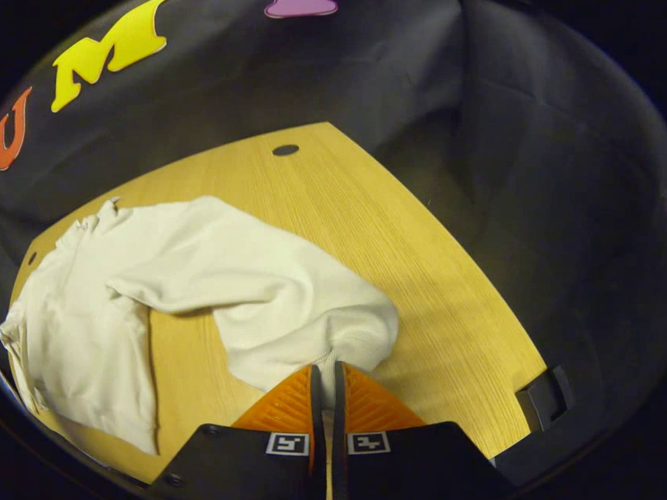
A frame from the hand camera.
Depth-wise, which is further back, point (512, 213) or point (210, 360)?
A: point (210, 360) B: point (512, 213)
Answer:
B
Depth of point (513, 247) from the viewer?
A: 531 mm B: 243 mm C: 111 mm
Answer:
A
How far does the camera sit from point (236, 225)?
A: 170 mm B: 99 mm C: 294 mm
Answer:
C
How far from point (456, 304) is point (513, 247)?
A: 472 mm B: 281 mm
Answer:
A
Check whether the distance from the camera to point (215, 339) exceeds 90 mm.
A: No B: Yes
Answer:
B
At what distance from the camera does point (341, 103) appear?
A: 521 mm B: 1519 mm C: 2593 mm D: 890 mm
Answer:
A
